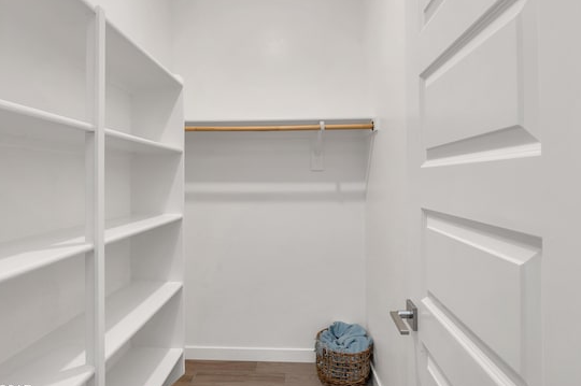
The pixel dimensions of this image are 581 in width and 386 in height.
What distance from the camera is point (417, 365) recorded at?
0.92m

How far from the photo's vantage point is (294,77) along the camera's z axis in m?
2.50

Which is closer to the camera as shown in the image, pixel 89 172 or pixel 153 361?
pixel 89 172

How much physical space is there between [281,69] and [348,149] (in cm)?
72

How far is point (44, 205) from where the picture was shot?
1266 mm

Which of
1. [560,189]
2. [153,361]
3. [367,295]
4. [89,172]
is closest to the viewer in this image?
[560,189]

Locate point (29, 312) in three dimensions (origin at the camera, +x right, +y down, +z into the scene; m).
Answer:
(-0.86, 0.39, 1.21)

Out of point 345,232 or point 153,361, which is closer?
point 153,361

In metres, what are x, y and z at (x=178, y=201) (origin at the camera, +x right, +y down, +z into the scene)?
(-0.58, 0.04, 1.88)

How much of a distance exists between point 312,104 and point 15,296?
1928mm

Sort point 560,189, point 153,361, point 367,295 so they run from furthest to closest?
point 367,295 > point 153,361 > point 560,189

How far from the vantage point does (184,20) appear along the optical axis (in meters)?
2.50

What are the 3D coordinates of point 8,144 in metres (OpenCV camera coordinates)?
(-0.86, -0.15, 1.10)

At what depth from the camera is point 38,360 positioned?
1129 millimetres

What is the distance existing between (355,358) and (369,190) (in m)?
0.98

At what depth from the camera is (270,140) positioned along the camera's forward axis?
248cm

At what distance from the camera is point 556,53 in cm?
41

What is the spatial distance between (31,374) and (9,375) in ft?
0.21

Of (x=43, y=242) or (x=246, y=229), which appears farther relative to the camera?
(x=246, y=229)

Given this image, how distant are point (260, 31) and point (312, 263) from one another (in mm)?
1632

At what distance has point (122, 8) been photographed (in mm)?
1786

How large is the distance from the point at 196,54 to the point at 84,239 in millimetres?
1746

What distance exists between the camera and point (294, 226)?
8.26 ft
